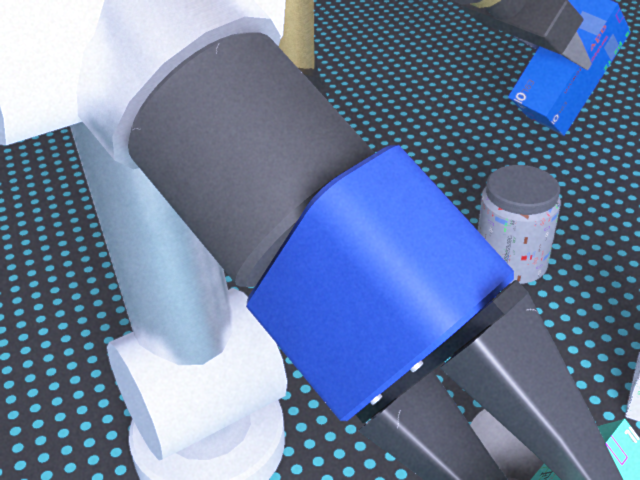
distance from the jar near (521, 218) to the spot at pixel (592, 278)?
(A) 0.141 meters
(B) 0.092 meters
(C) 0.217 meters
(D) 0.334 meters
(A) 0.141 meters
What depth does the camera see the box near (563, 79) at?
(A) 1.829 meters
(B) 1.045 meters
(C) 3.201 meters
(B) 1.045 meters
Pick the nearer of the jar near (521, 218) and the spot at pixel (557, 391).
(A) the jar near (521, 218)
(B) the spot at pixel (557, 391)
(B) the spot at pixel (557, 391)
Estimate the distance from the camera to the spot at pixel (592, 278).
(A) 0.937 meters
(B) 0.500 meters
(A) 0.937 meters
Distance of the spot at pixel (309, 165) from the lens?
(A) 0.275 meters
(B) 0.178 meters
(A) 0.275 meters
